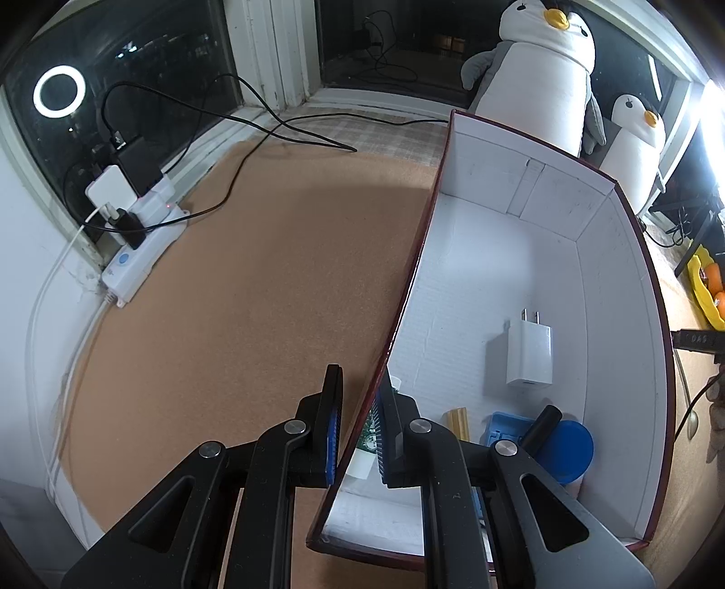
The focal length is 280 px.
depth of the worktop seen at <254, 290>
(Unit: cm) Answer: 22.9 cm
For my depth test, please say which of the red box seen at <520, 150> and the wooden strip seen at <458, 421> is the farther object. Answer: the red box
How far is the blue disc seen at <571, 448> from the black cylinder seen at <541, 423> (cm)? Answer: 3.5 cm
Report the depth value at the blue disc seen at <571, 448>. (Unit: cm) Answer: 13.4 cm
